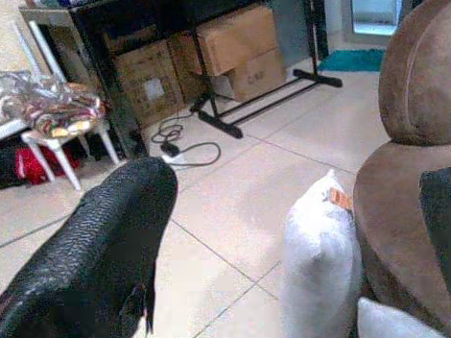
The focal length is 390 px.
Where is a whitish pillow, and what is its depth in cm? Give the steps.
Pixel: (322, 262)
Opposite edges: (284, 273), (361, 276)
Span in pixels = sqrt((361 - 284)^2 + (276 - 273)^2) = 77 px
True span: about 13.9 cm
Depth = focal length * true span / span in pixels = 390 * 13.9 / 77 = 70.4 cm
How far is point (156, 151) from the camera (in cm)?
179.8
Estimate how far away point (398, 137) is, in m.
0.840
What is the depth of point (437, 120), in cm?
78.9
